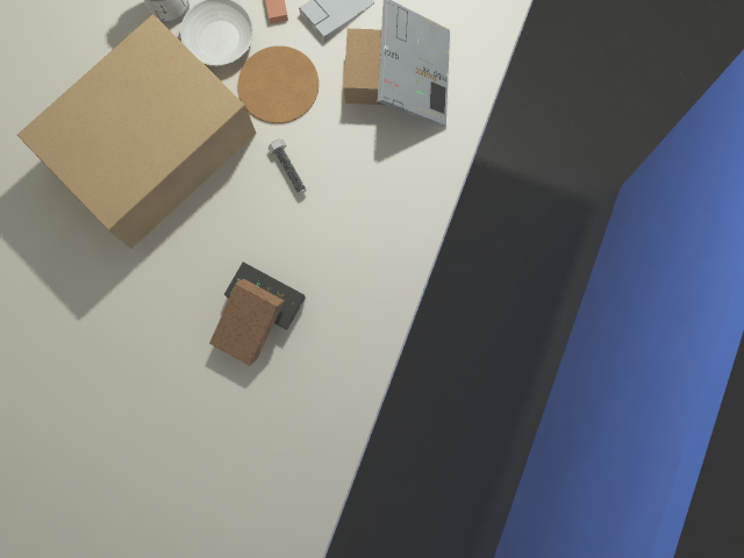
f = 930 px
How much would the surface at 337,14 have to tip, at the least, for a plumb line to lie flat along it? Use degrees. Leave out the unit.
78
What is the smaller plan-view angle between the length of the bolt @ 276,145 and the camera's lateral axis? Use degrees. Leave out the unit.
61
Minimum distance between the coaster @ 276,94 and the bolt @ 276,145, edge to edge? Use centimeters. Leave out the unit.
2.4
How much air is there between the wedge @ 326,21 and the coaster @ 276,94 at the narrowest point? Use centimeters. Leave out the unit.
2.9
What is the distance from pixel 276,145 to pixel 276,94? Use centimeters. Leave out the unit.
7.2
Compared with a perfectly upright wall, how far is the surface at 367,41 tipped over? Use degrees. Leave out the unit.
90
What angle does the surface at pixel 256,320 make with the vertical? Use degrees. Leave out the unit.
64
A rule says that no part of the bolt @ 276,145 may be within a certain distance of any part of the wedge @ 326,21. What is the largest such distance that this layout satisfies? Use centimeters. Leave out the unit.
13.7
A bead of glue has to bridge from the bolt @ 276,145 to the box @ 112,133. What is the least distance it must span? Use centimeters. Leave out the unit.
2.5
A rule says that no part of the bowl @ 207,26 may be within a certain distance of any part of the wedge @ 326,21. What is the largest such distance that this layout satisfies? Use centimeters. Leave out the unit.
5.9
